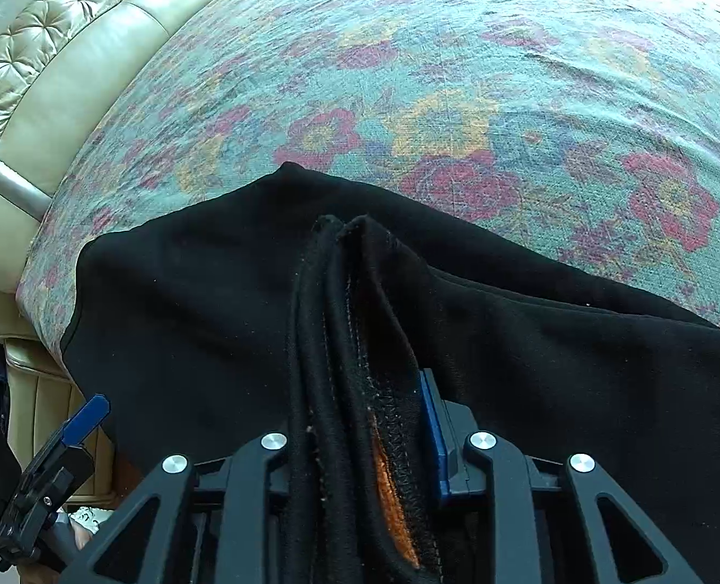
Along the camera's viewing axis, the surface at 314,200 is 0.20 m out.
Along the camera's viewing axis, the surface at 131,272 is 0.24 m out.
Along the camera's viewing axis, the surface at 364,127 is 0.24 m out.
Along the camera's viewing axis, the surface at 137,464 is 0.18 m out.
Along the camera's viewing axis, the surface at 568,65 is 0.20 m out.
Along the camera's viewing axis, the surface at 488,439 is 0.08 m out.
